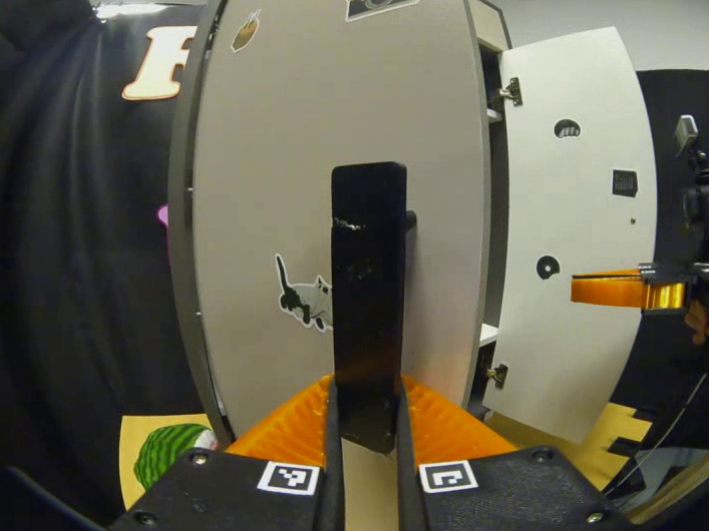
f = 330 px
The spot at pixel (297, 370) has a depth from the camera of 0.156 m.
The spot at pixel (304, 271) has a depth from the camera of 0.141 m.
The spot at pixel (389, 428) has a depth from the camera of 0.105 m.
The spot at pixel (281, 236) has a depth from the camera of 0.141 m.
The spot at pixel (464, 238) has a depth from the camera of 0.105 m.
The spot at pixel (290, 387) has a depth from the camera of 0.161 m.
